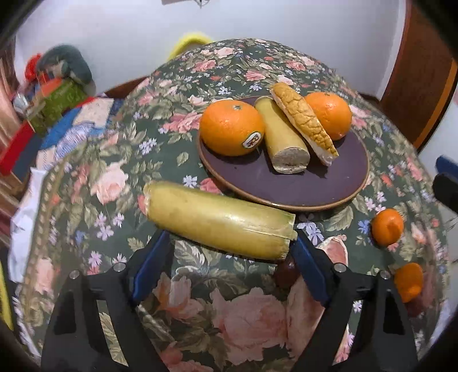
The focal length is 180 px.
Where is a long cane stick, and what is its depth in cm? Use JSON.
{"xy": [220, 220], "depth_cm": 10.8}
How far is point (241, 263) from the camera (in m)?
0.118
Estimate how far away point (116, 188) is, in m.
0.143
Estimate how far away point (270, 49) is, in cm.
41.1
